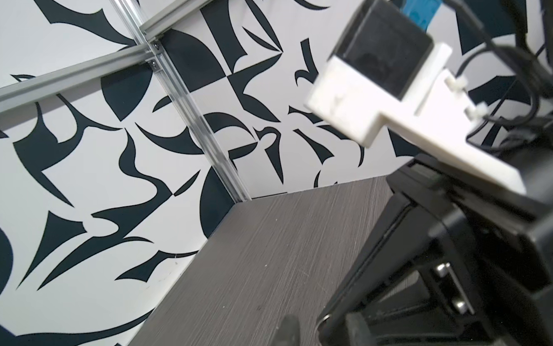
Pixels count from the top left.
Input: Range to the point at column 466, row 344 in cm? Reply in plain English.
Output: The photo places the point at column 466, row 344 at a depth of 11.5 cm.
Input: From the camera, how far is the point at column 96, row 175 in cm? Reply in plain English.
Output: The camera depth at the point at column 96, row 175 is 59.8 cm.
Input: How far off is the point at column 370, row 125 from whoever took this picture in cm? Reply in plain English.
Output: The point at column 370, row 125 has a depth from the camera of 9.8 cm.
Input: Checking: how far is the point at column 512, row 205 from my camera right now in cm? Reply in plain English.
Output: From where the picture was taken, the point at column 512, row 205 is about 8.6 cm away.
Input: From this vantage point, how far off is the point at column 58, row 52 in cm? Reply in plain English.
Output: Relative to the camera, the point at column 58, row 52 sits at a depth of 58.8 cm.
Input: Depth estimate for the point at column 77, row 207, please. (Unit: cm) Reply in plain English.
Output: Along the camera's viewing axis, the point at column 77, row 207 is 56.3 cm out.
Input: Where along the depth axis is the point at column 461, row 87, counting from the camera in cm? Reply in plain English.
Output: Looking through the camera, the point at column 461, row 87 is about 10.3 cm away.
